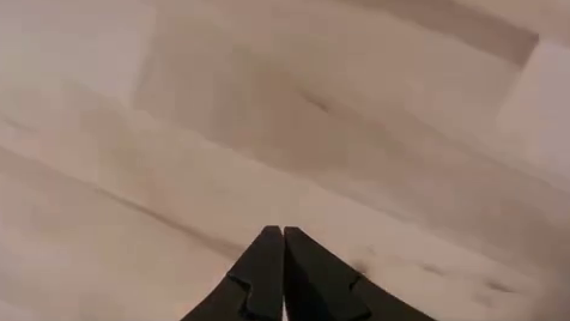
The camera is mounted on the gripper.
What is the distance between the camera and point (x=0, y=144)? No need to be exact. Point (x=0, y=144) appears at a camera distance of 7in.
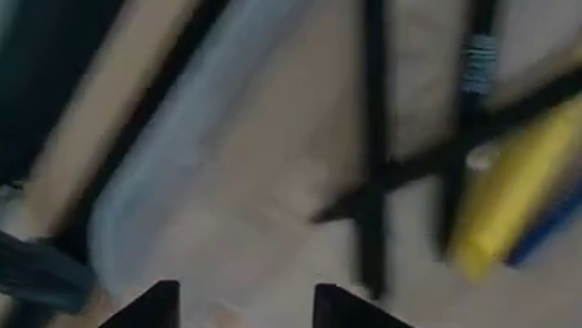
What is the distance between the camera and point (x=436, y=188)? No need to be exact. Point (x=436, y=188) appears at a camera distance of 8in.
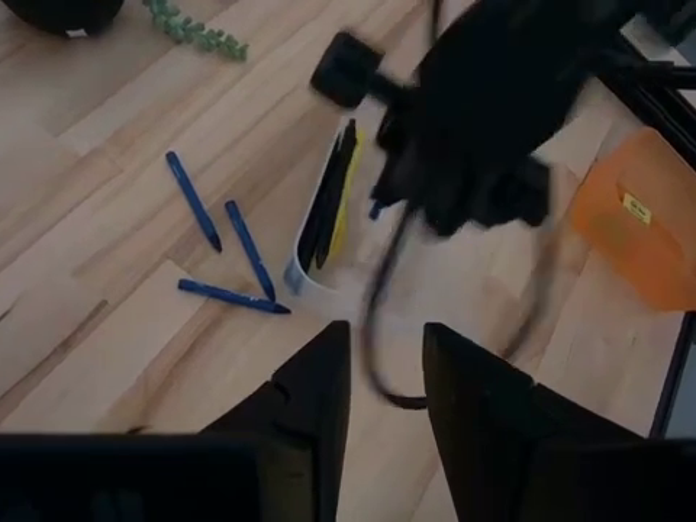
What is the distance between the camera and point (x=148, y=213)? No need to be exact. Point (x=148, y=213) appears at a camera distance of 14in.
